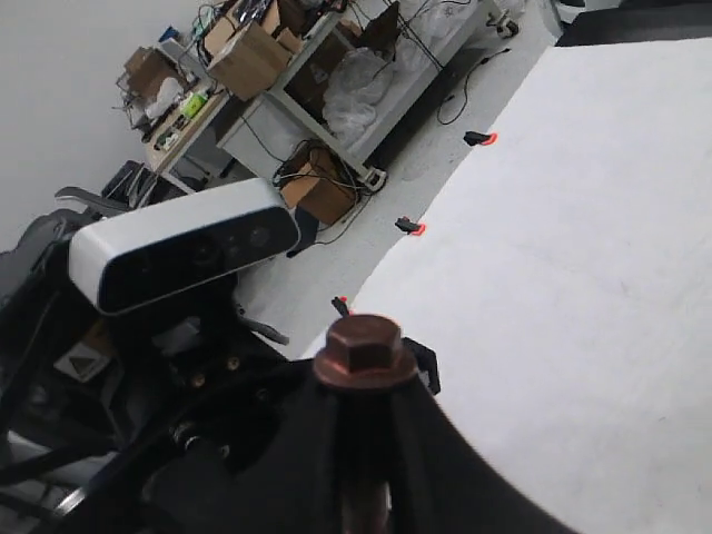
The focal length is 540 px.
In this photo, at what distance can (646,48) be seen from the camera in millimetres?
649

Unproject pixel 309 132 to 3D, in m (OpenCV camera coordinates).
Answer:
(-0.249, -0.545, 2.695)

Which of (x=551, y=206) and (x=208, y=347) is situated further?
(x=551, y=206)

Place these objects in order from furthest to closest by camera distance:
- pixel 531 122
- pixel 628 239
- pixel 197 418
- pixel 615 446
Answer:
1. pixel 531 122
2. pixel 628 239
3. pixel 615 446
4. pixel 197 418

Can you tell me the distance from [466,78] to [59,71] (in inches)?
107.76

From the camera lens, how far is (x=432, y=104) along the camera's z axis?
2.78 metres

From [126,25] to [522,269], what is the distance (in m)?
3.88

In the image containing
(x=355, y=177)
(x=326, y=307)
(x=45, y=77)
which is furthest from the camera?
(x=45, y=77)

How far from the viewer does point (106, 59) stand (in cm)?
373.8

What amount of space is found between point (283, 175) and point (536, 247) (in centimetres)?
223.3

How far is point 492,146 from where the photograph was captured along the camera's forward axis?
754mm

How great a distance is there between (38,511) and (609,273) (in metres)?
0.46

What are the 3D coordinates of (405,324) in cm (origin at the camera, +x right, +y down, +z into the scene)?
(5.5, 9.8, 65.9)

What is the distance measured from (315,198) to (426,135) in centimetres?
61.3

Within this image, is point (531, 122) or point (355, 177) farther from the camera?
point (355, 177)

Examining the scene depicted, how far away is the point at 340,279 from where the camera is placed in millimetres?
2371

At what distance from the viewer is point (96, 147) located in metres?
3.92

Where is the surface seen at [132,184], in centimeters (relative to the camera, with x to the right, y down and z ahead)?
(-160.2, -41.8, 387.2)

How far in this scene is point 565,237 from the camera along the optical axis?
1.846 feet

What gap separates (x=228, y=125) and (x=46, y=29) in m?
1.76

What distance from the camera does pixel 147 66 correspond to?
142.22 inches

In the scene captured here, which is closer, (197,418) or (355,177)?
(197,418)

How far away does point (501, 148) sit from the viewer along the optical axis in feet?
2.41
